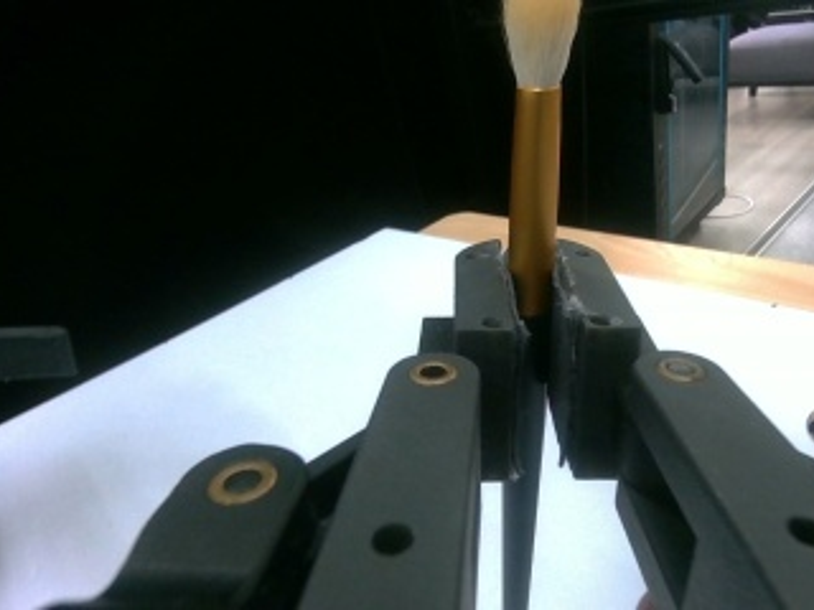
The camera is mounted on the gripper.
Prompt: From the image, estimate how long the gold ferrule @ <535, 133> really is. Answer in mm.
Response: The real-world length of the gold ferrule @ <535, 133> comes to approximately 41 millimetres.

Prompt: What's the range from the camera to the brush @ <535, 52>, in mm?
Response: The brush @ <535, 52> appears at a camera distance of 93 millimetres.

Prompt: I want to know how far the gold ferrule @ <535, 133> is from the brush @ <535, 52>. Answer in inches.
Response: The gold ferrule @ <535, 133> and the brush @ <535, 52> are 0.5 inches apart.

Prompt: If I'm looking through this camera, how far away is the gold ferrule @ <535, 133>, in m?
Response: The range from the camera to the gold ferrule @ <535, 133> is 0.099 metres.

